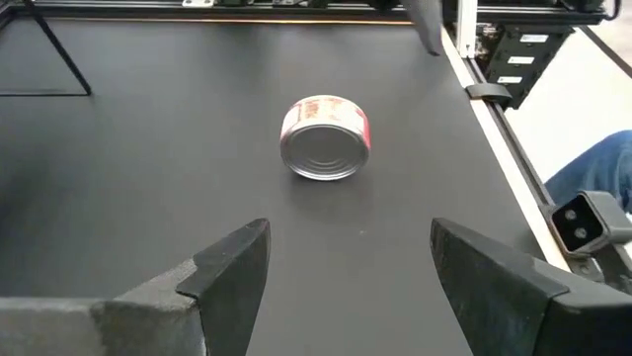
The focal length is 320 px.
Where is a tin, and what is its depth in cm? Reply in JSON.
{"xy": [326, 137], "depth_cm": 28.6}
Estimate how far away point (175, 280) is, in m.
0.064
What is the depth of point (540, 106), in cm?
168.5
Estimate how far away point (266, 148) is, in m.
0.368
